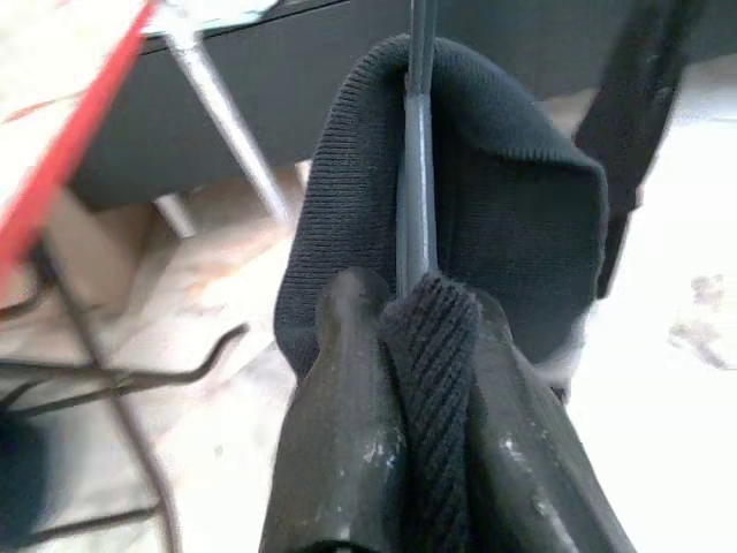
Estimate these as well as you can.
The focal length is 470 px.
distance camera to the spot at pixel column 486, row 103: 11.3 cm
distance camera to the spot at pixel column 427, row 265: 9.4 cm
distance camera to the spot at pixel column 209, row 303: 114.5 cm
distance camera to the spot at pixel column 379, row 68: 10.9 cm
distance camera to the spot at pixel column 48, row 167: 23.7 cm
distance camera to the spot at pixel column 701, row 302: 90.7 cm
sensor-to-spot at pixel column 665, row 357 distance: 84.5 cm
